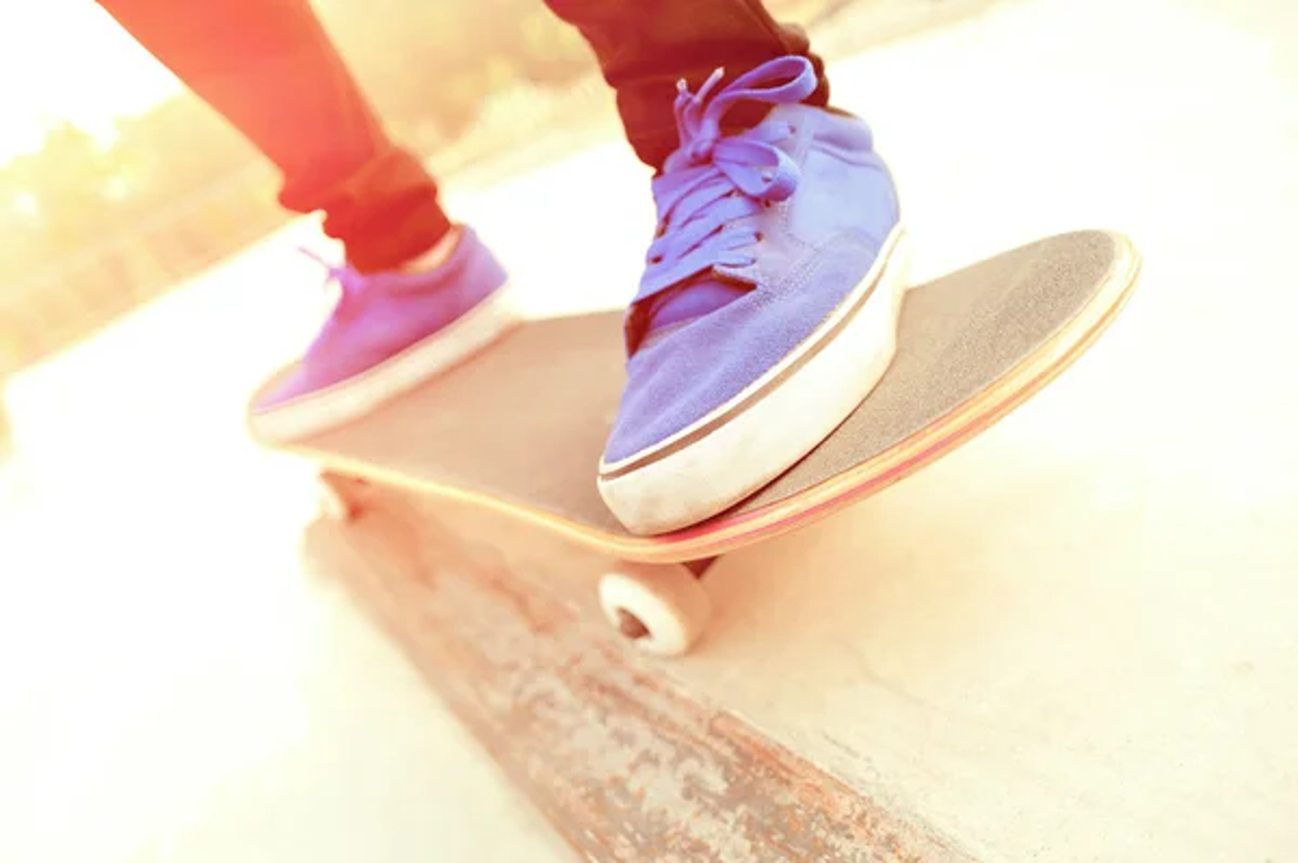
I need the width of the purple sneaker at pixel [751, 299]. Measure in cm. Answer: 11.6
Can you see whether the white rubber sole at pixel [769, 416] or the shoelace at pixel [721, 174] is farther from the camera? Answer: shoelace
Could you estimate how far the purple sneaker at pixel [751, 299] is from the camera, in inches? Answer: 17.6
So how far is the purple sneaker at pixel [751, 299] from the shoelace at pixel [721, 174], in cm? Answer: 8.8
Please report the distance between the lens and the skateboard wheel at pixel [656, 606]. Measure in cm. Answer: 49.9
